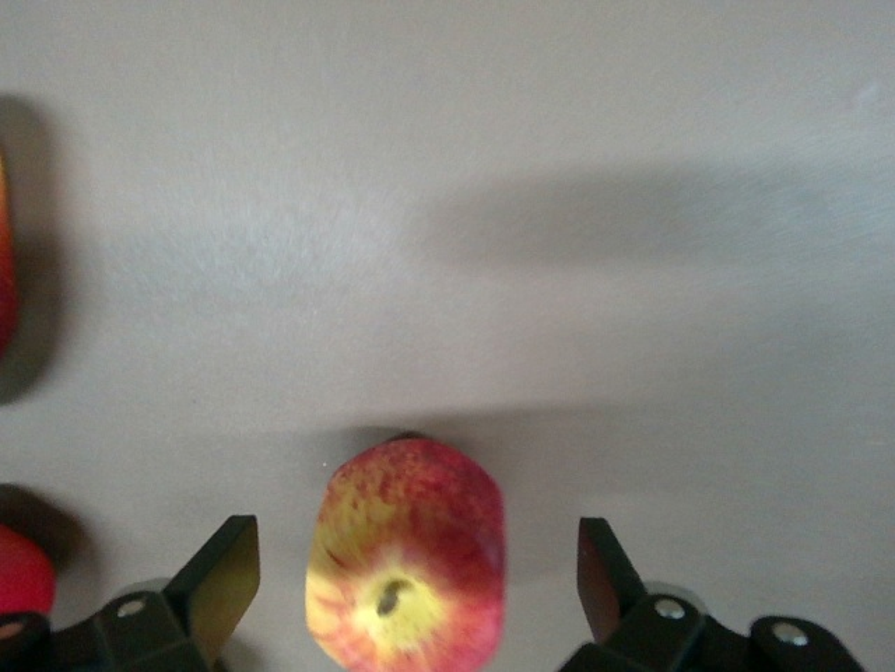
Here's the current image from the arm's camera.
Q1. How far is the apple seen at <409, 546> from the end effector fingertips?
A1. 19 millimeters

